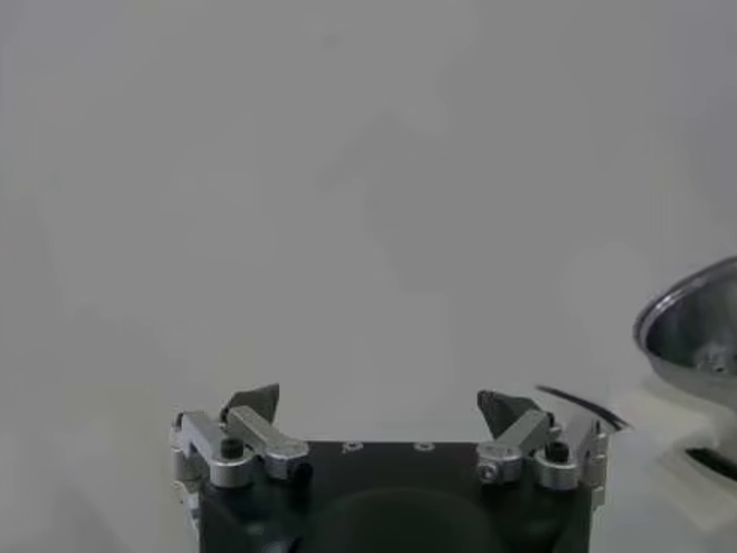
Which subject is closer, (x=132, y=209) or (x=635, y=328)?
(x=635, y=328)

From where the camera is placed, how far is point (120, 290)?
1.994ft

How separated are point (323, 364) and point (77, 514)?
378mm

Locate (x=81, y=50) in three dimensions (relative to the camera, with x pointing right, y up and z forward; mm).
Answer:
(-353, 277, 592)

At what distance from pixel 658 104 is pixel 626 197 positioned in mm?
122

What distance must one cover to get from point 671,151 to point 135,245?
692mm

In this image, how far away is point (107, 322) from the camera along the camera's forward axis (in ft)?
1.999

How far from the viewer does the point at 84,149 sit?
0.595 metres

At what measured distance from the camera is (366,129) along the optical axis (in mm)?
615

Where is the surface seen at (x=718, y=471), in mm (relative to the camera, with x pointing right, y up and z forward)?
(224, -125, 320)

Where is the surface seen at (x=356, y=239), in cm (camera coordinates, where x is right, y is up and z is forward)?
(-1.6, 4.6, 62.4)

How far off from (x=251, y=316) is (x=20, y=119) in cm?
37.3

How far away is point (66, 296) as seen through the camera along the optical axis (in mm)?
604

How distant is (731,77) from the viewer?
63.7 cm

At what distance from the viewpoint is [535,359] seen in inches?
25.78

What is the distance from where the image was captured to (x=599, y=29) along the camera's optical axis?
62.2cm

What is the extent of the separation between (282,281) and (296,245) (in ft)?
0.159

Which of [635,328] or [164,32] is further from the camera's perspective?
[164,32]

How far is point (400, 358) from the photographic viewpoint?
2.101ft

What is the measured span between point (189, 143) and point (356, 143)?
0.206 metres

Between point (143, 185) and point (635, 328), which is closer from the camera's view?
point (635, 328)
